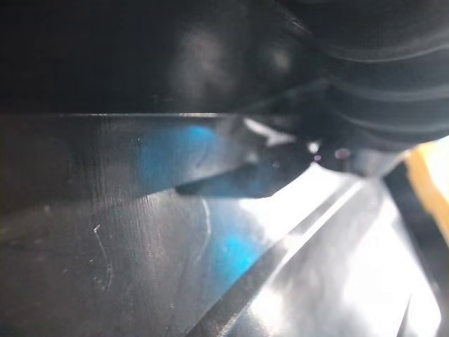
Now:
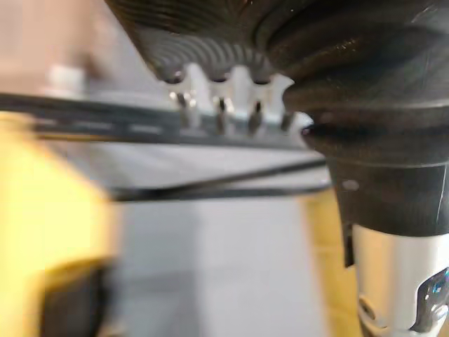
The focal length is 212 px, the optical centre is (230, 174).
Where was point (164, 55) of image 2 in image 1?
moved
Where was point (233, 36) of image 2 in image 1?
moved
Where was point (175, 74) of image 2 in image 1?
moved
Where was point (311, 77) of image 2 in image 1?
on the gripper
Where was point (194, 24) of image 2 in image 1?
moved
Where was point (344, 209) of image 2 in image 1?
on the gripper
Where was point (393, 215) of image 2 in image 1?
on the gripper
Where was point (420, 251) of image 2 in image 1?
out of view
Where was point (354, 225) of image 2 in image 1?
on the gripper
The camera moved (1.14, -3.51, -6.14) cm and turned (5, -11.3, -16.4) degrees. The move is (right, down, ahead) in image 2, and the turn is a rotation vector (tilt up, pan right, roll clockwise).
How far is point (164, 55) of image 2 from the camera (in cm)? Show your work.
Same point in image 1: it moved, so can't triangulate
Depth by eye ≈ 8.5 cm
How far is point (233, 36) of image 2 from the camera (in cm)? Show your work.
Same point in image 1: it moved, so can't triangulate
Depth by eye ≈ 7.2 cm
